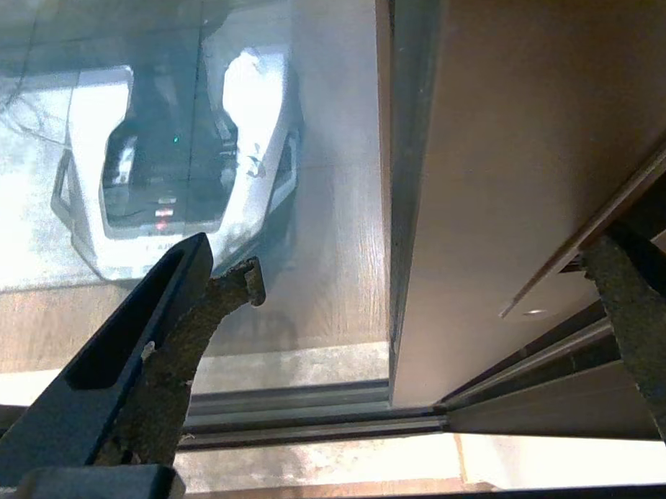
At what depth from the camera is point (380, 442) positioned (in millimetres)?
1112

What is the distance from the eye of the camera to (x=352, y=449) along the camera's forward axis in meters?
1.112

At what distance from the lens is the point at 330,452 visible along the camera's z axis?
111.7cm

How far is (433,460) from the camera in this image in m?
1.101

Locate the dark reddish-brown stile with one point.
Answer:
(510, 170)

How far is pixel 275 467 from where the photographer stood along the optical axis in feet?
3.709
